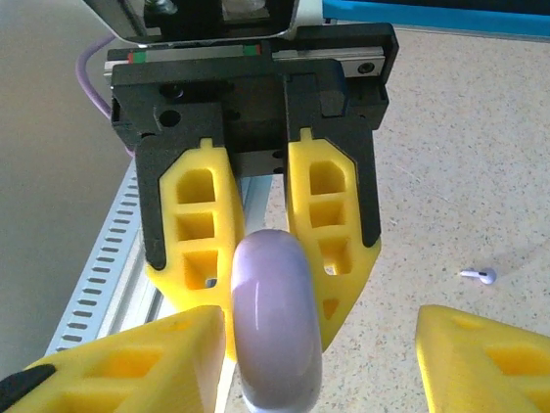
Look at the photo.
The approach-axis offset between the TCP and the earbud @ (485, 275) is 8.9 inches.
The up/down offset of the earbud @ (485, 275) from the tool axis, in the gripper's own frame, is 6.8 inches down.
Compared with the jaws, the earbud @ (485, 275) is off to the right.
